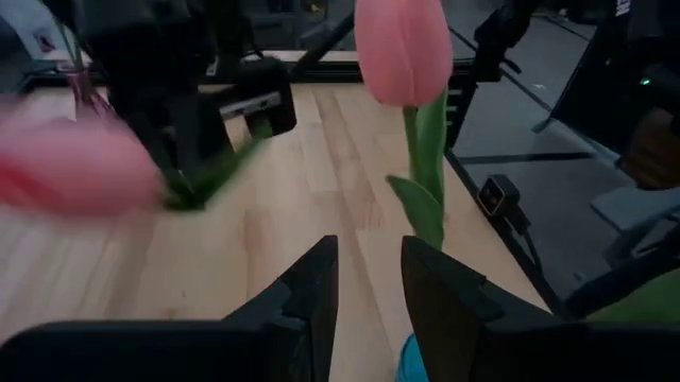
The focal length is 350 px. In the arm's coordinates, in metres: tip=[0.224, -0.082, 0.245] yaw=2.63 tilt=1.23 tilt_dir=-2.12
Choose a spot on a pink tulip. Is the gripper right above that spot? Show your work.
Pink tulip: pixel (405, 49)
Where the gripper would land: below the picture
Error right in the picture ≈ 0.004 m
Error up in the picture ≈ 0.044 m
Picture right, in the arm's axes = (cos(yaw), sin(yaw)) = (cos(2.63), sin(2.63)) = (-0.872, 0.490)
Picture up, in the arm's axes = (-sin(yaw), cos(yaw)) = (-0.490, -0.872)
Move = error right · picture right + error up · picture up = 0.004 · (-0.872, 0.490) + 0.044 · (-0.490, -0.872) = (-0.025, -0.036) m
Target = tip + move = (0.224, -0.082) + (-0.025, -0.036) = (0.199, -0.118) m
Distance to move = √((-0.025)² + (-0.036)²) = 0.044 m
Lined up (within 0.02 m)? 0.044 ≥ 0.02, so no
